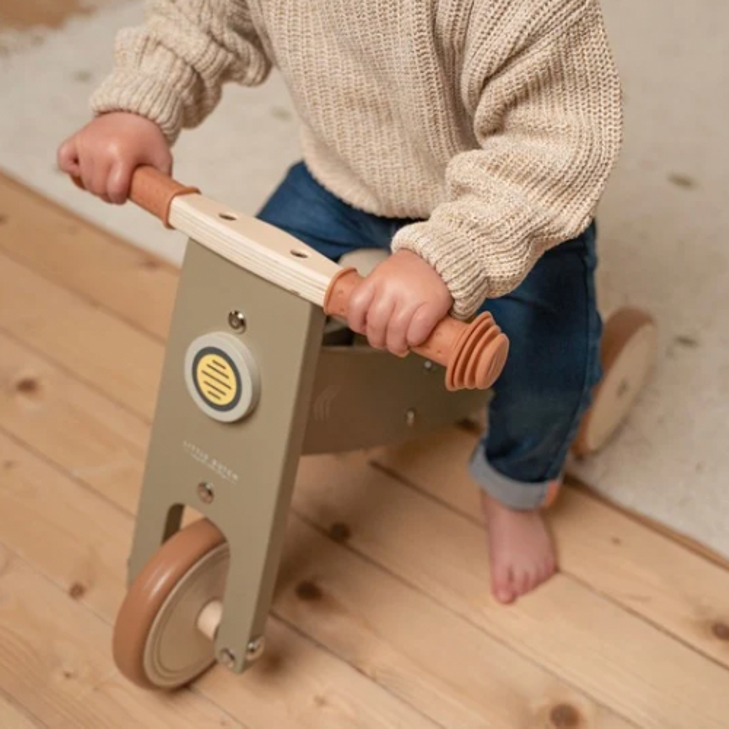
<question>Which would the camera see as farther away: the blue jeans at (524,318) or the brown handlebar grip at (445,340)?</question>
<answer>The blue jeans, by depth.</answer>
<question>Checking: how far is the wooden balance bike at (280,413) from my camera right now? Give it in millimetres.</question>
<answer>Depth: 1167 millimetres.</answer>
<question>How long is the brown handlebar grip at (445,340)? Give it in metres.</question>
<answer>0.123 metres.</answer>
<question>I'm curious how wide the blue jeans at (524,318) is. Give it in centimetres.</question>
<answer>Around 22.2 centimetres across.</answer>
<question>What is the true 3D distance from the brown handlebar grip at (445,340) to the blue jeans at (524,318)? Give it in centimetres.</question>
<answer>Roughly 22.2 centimetres.</answer>
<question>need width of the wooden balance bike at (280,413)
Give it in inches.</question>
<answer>Around 15.3 inches across.</answer>
